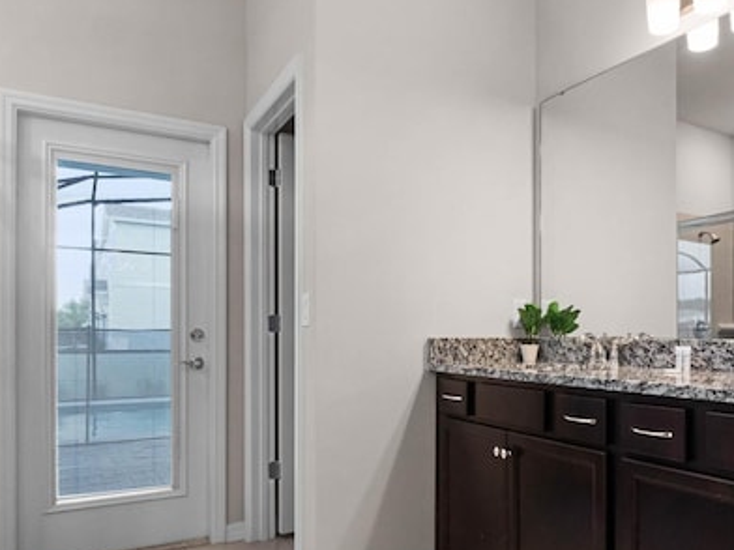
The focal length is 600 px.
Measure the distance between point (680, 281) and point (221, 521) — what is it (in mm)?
2342

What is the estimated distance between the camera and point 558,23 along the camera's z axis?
2.65 meters

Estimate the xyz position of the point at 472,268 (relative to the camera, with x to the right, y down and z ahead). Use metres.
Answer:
(0.45, -0.02, 2.50)

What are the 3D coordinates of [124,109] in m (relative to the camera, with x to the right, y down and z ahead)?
(-1.08, -0.73, 2.97)

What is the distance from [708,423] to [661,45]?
149 cm

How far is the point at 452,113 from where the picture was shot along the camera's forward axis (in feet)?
8.27

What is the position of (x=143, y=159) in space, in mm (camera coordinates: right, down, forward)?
(-1029, -522, 3031)

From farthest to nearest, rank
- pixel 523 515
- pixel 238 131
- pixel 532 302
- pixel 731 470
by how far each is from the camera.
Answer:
pixel 238 131 → pixel 532 302 → pixel 523 515 → pixel 731 470

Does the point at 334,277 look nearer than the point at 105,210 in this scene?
Yes

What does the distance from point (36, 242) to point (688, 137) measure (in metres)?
2.68

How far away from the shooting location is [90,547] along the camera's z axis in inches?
109

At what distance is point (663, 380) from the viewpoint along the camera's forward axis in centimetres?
147

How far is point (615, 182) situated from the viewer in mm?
2391

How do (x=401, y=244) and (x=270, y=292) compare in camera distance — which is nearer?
(x=401, y=244)

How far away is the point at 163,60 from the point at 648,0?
2.15 m

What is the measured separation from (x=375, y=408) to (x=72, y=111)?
1.88 metres

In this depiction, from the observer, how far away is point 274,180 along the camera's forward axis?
313 cm

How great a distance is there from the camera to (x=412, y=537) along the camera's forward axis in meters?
2.29

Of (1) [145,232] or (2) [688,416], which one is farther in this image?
(1) [145,232]

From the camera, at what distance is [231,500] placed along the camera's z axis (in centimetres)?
297

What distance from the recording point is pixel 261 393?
2.96m

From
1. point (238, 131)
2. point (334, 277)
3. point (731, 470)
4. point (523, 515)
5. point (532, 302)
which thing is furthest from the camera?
point (238, 131)

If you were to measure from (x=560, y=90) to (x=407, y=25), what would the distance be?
2.34 feet
